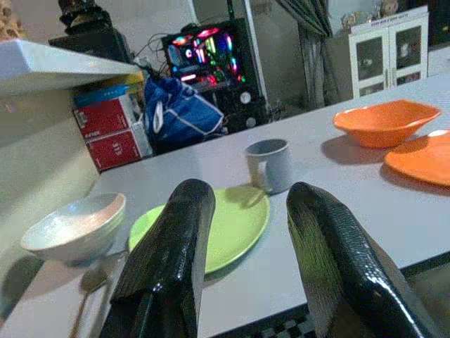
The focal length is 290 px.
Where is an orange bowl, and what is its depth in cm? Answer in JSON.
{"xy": [366, 122], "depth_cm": 65.0}
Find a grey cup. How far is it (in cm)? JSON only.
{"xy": [269, 160], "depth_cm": 46.8}
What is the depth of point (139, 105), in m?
1.058
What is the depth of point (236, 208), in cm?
47.0
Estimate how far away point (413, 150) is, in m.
0.519
